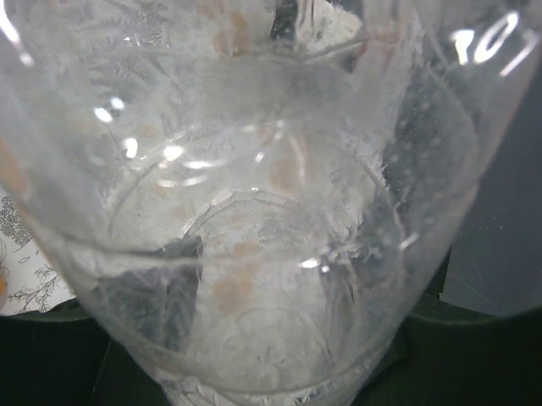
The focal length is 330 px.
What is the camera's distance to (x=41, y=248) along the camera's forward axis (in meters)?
0.289

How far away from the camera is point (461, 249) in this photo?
430 mm

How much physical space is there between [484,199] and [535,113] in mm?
208

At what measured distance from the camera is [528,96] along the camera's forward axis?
539 mm

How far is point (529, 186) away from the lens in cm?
49.5

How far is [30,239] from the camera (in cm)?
29.4

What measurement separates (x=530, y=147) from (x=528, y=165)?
1.28 inches

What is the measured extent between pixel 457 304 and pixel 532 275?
0.143m

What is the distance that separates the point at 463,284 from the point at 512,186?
0.184 metres

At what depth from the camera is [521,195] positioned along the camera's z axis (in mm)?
486

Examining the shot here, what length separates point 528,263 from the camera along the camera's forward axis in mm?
460

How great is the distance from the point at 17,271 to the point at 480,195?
1.809 ft

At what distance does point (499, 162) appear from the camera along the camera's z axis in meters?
0.487

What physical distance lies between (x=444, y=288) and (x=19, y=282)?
17.83 inches

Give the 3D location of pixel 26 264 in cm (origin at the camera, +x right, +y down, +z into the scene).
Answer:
(-20.8, 5.1, 28.7)

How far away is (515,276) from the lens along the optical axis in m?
0.448

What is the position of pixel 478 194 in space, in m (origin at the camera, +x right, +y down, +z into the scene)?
(0.300, -0.017, 0.461)

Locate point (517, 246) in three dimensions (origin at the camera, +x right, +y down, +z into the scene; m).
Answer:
(0.355, 0.057, 0.461)
